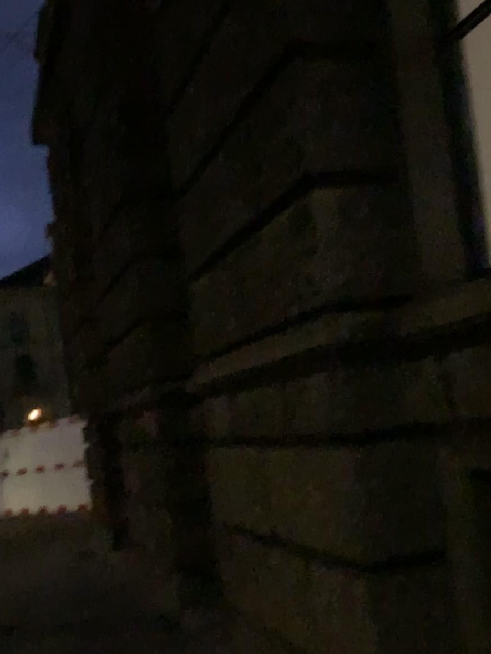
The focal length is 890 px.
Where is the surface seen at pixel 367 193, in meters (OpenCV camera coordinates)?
(0.48, -0.53, 3.54)

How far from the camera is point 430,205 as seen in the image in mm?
3567

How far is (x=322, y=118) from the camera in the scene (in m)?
3.50

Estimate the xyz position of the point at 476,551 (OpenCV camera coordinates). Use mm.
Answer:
(879, 854, 3319)

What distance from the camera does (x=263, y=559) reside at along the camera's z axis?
4514 millimetres

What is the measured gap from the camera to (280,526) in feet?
13.8

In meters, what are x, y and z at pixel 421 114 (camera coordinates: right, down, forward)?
(0.71, -0.85, 3.60)

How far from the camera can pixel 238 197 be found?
4353 millimetres

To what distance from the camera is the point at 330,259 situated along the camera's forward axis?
3.55 m

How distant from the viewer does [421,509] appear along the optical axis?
3.41m

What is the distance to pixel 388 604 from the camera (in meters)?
3.41

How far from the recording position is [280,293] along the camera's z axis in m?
3.98

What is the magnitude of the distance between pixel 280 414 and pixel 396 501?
0.81 m
